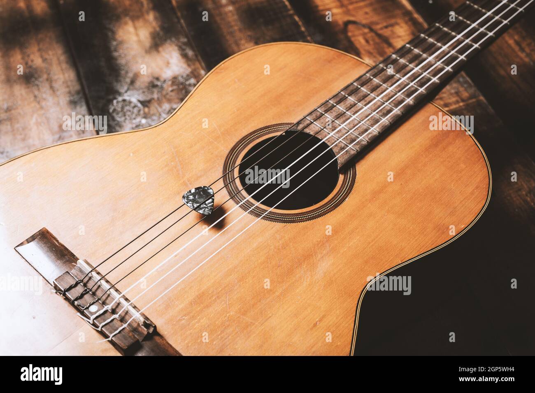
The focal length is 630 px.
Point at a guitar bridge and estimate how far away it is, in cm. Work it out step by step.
Position in the image: (94, 296)
Edge pixels: (26, 239), (178, 354)
Apparent size = √((178 - 26)² + (354 - 239)²) = 191 px
True size ≈ 14.0 cm
Depth = focal length × true size / apparent size = 630 × 14.0 / 191 = 46.2 cm
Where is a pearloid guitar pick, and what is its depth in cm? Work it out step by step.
Position in the image: (199, 199)
Edge pixels: (184, 194), (213, 204)
Apparent size = √((213 - 184)² + (204 - 194)²) = 31 px
True size ≈ 2.4 cm
Depth = focal length × true size / apparent size = 630 × 2.4 / 31 = 48.8 cm
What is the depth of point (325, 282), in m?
0.482
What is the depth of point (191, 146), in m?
0.533
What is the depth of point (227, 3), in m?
0.728
